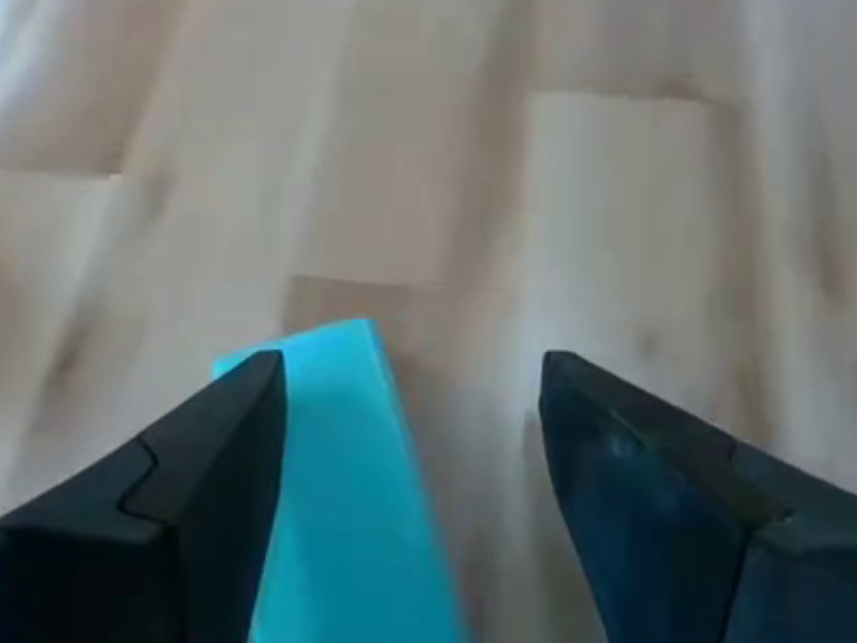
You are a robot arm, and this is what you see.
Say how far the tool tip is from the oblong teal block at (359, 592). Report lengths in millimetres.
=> 31 millimetres.
